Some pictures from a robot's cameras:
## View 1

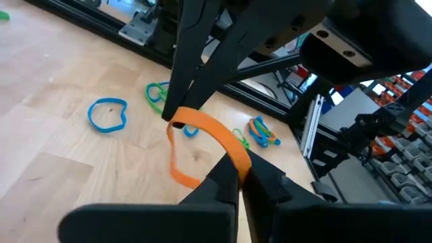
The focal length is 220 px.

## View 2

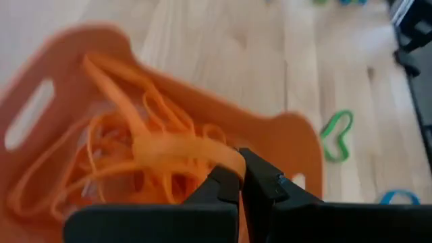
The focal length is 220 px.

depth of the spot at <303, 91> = 233 mm.
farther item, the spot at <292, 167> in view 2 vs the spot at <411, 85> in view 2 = The spot at <411, 85> in view 2.
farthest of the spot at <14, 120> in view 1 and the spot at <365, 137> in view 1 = The spot at <365, 137> in view 1.
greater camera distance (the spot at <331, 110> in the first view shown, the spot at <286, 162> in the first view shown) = The spot at <331, 110> in the first view shown.
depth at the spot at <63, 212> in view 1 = 179 mm.
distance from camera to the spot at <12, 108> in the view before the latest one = 222 mm.
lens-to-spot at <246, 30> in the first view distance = 92 mm.
